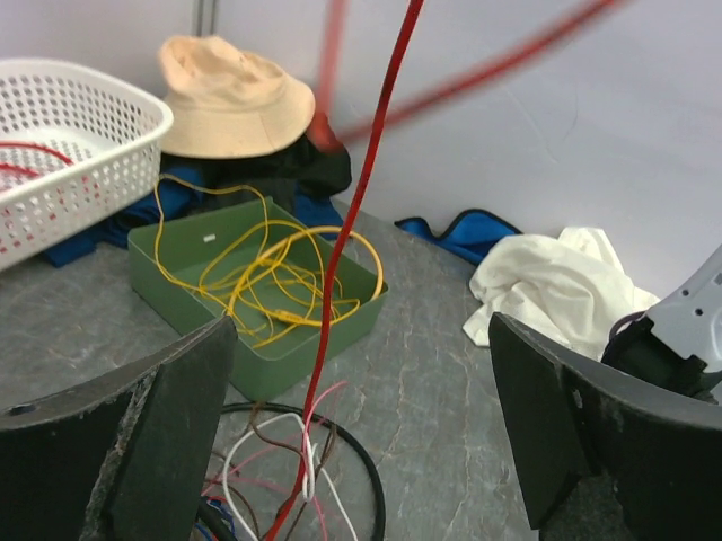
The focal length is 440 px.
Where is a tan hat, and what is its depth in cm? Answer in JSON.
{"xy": [239, 107], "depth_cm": 56.4}
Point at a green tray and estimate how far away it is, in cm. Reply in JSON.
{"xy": [264, 371], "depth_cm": 35.3}
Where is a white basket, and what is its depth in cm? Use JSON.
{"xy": [69, 107], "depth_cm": 54.3}
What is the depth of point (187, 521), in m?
0.109
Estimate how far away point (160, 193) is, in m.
0.506
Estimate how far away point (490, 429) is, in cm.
43.4
